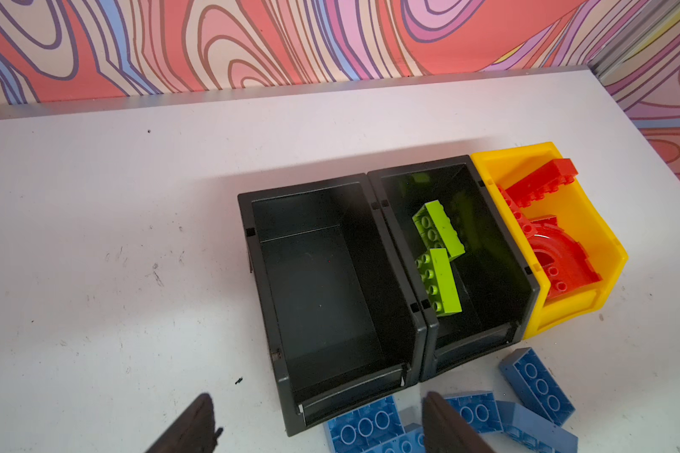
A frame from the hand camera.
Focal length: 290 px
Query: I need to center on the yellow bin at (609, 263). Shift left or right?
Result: right
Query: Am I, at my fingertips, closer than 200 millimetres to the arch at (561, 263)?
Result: no
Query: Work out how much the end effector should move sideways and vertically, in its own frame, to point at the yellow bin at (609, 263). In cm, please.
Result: 30.7 centimetres right, 5.8 centimetres down
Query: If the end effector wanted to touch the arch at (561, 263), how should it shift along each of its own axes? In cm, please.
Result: 26.8 centimetres right, 6.4 centimetres down, 20.5 centimetres forward
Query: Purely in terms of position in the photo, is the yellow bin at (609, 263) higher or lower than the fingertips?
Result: higher
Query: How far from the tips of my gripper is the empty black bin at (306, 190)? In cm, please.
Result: 18.5 centimetres
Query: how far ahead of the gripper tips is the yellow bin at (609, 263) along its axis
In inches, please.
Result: 7.6 inches
